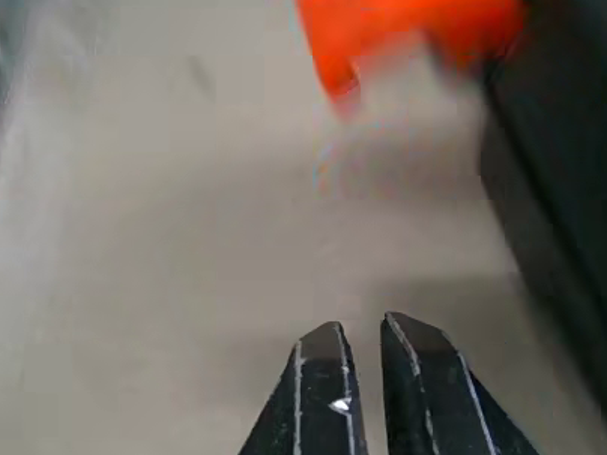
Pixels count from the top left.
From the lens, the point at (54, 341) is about 12.8 cm away.
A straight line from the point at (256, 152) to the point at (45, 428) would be 7.9 cm long.
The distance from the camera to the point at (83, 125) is 15.8 cm.
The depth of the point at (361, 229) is 13.5 cm.
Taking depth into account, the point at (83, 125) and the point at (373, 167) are 7.7 cm apart.
